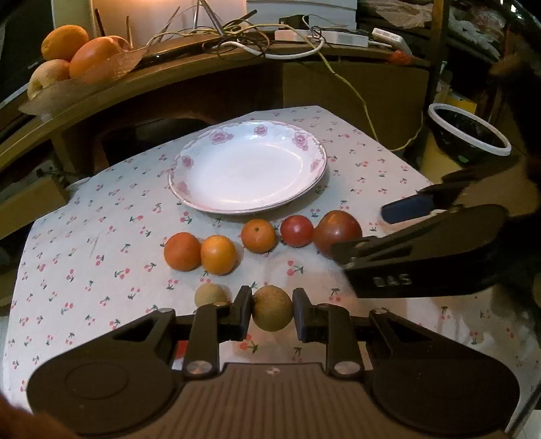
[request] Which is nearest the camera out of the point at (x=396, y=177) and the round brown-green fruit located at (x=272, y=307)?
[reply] round brown-green fruit located at (x=272, y=307)
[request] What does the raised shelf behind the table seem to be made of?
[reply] Wood
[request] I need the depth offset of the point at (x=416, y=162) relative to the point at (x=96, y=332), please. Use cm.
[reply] 56.8
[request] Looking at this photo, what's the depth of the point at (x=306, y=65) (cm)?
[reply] 39.0
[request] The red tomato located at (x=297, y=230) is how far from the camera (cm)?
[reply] 22.4
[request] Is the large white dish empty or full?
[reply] The dish is empty.
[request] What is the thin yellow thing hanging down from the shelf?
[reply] A cable
